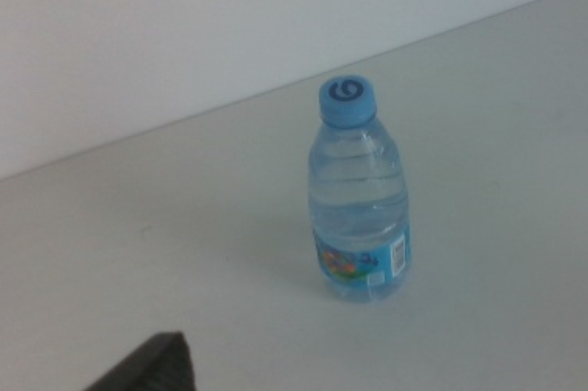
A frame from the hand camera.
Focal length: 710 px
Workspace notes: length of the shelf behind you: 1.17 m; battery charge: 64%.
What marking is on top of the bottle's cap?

A dark swirl resembling a 6 or G

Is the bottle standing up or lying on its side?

Standing upright

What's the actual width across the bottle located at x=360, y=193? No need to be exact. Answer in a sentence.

The width across the bottle located at x=360, y=193 works out to 6 cm.

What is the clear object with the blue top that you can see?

It is a small plastic water bottle.

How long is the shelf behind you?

The shelf behind me is 1.17 m long.

